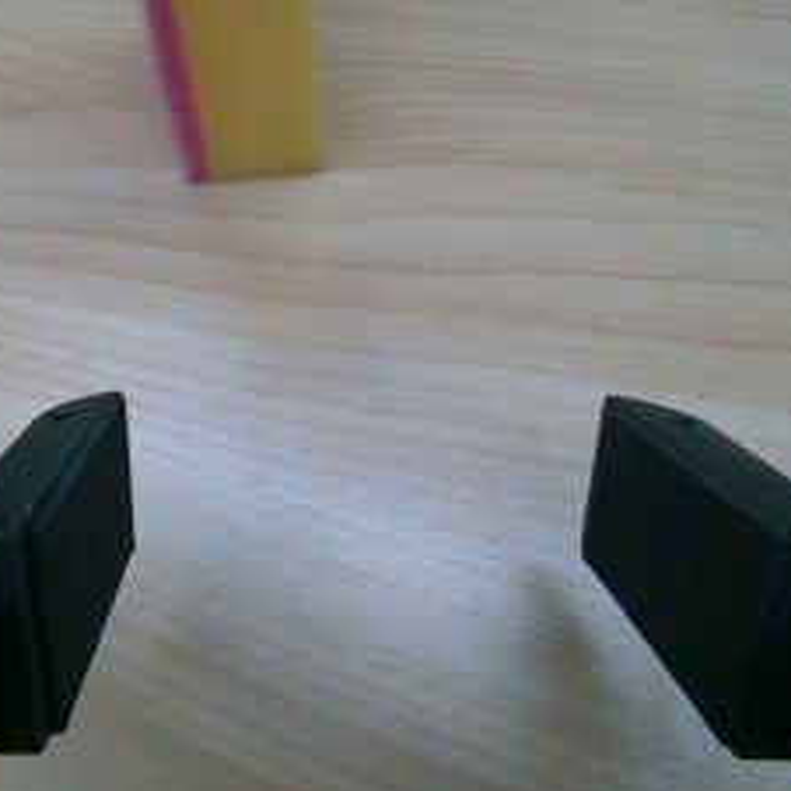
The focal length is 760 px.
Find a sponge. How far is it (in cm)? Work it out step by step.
Position in the image: (232, 43)
Endpoints: (166, 93), (316, 79)
Size in pixels = √((316 − 166)² + (93 − 79)²) = 151 px
Real size ≈ 2.9 cm
Depth = focal length × real size ÷ size in pixels = 760 × 2.9 ÷ 151 = 14.6 cm
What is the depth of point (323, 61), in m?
0.19
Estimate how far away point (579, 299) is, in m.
0.14
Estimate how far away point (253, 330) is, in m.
0.15
